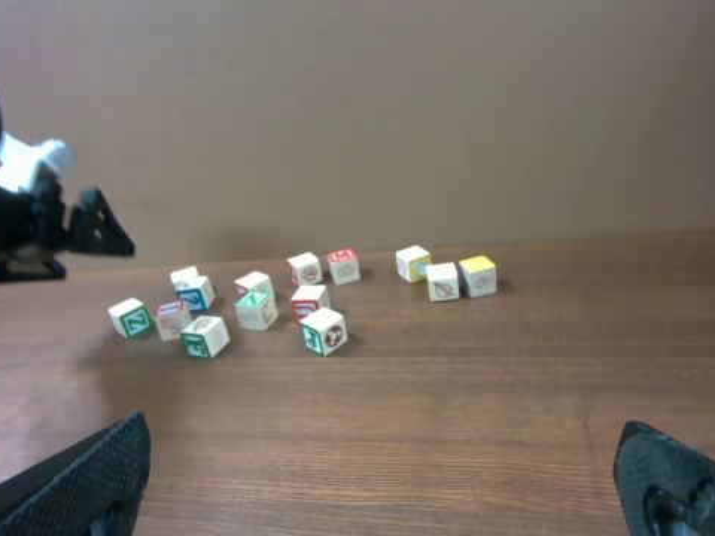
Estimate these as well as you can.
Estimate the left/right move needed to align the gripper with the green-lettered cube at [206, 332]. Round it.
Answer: 17 centimeters left
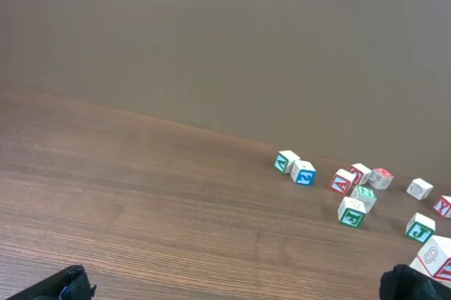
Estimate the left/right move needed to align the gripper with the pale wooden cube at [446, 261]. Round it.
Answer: 20 centimeters right
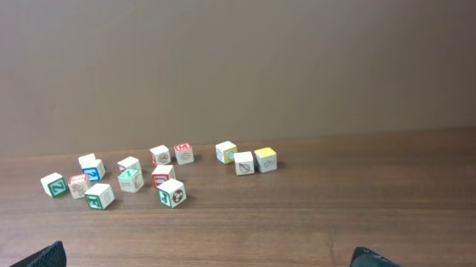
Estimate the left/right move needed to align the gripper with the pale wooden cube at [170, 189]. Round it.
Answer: 6 centimeters left
